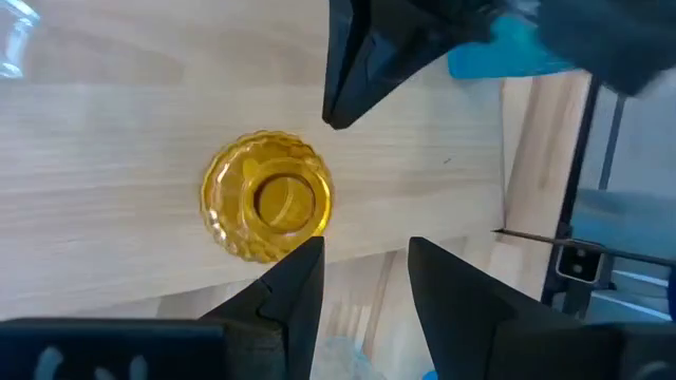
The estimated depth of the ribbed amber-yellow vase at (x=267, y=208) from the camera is 13.5 centimeters.
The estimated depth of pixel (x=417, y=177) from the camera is 27.3 centimeters.
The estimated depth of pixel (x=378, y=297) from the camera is 31.8 centimeters.
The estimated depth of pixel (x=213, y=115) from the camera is 21.0 centimeters.
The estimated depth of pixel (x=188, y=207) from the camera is 20.8 centimeters.
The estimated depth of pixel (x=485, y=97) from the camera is 29.7 centimeters.
